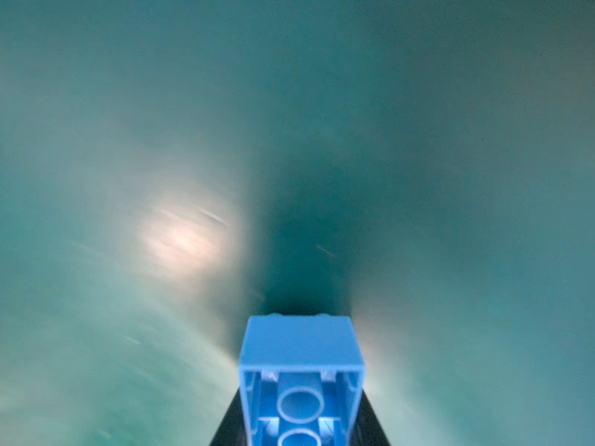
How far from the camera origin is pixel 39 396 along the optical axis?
93 millimetres

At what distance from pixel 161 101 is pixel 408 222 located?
3.00 inches

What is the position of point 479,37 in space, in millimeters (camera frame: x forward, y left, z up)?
(65, -44, 41)

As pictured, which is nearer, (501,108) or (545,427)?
(501,108)

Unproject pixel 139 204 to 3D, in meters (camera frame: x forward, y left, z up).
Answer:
(0.072, 0.046, 0.005)

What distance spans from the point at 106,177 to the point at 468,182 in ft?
0.34

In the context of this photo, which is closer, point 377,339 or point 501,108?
point 501,108

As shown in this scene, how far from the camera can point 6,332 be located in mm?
83

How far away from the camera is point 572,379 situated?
0.10 m

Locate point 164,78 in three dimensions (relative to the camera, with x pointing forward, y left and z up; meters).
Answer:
(0.064, 0.033, 0.033)

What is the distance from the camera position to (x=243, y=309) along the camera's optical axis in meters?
0.09

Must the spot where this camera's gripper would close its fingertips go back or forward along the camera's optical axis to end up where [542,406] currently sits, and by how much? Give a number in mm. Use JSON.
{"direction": "forward", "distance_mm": 19}

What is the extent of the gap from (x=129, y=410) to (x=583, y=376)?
194 millimetres

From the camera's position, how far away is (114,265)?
7.8 centimetres

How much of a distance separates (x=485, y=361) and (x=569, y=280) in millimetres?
40

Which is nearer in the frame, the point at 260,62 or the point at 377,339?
the point at 260,62

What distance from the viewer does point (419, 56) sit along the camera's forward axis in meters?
0.07

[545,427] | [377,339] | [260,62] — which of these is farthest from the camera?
[545,427]

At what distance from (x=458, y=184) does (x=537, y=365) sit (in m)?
0.09

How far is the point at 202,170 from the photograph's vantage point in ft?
0.23

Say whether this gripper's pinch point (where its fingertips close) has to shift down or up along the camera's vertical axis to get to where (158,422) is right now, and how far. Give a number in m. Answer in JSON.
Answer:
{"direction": "down", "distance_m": 0.023}

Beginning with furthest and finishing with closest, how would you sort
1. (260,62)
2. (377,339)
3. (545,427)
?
(545,427), (377,339), (260,62)

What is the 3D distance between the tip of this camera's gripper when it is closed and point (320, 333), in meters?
0.04

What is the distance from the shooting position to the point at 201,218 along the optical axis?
75 millimetres

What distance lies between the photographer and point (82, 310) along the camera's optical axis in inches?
3.22

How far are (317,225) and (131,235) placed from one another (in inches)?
2.24

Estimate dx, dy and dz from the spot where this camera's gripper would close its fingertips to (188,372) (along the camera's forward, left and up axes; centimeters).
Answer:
(0.3, 4.0, 0.4)
